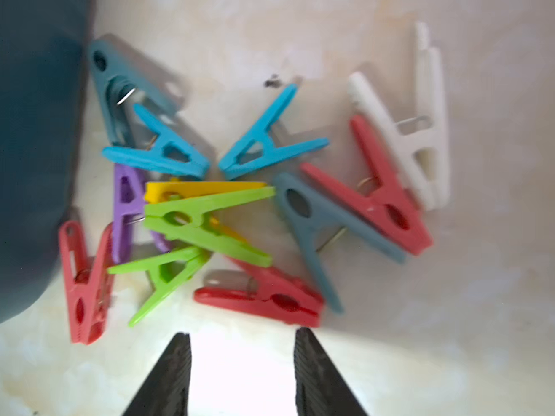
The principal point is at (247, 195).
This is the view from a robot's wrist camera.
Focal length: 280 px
Where does the blue clothespin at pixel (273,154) lie, in cm, relative to the point between the gripper's closed fingertips? Use camera axes x right, y down, z forward.
[1.2, -6.6, 3.0]
